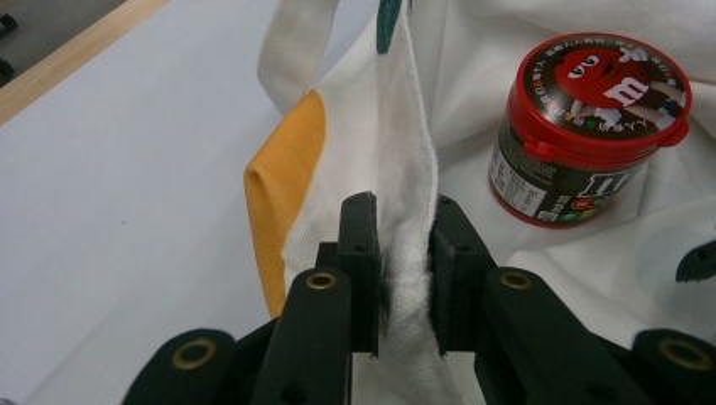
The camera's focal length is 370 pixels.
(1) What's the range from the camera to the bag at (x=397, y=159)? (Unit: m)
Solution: Seen from the camera, the bag at (x=397, y=159) lies at a depth of 0.117 m.
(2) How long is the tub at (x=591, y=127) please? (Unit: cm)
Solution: The longest visible dimension of the tub at (x=591, y=127) is 8.8 cm.
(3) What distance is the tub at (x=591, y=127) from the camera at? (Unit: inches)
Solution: In camera coordinates, the tub at (x=591, y=127) has a depth of 5.4 in.
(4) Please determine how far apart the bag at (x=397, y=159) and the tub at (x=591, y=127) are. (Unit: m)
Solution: The tub at (x=591, y=127) lies at a distance from the bag at (x=397, y=159) of about 0.079 m.
